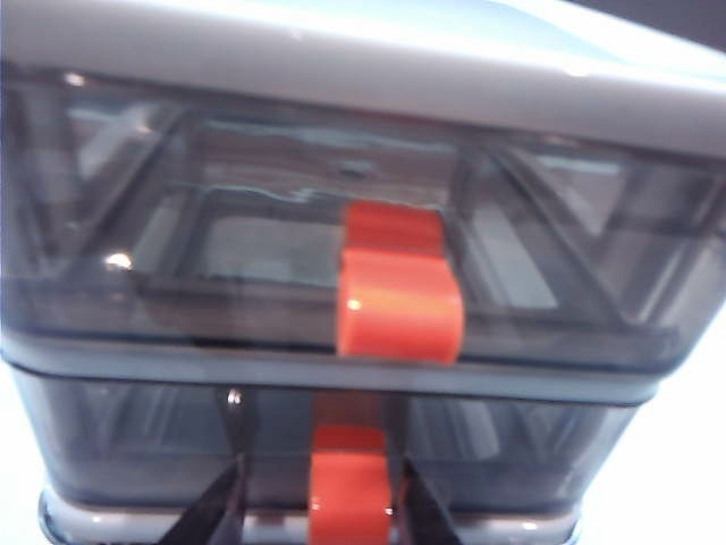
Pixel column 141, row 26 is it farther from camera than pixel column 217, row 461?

Nope.

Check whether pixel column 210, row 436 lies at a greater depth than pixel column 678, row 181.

Yep.

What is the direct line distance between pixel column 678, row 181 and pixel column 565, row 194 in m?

Approximately 0.018 m.

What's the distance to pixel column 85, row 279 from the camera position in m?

Approximately 0.078 m.

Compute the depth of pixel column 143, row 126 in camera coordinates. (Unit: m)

Approximately 0.066 m.

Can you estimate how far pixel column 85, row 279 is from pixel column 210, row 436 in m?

Approximately 0.042 m.

